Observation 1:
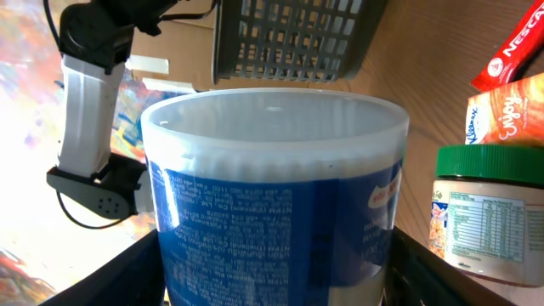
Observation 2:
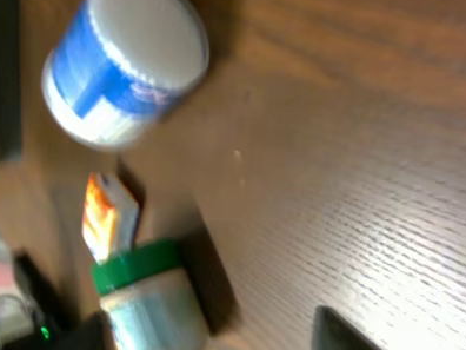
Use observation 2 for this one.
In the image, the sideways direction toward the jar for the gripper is left.
